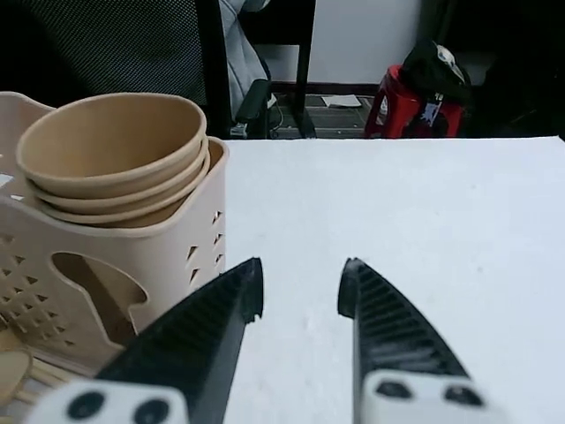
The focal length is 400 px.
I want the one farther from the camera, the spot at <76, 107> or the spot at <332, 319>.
spot at <332, 319>
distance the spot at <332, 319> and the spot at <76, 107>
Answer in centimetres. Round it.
22
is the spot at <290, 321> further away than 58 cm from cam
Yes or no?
No.
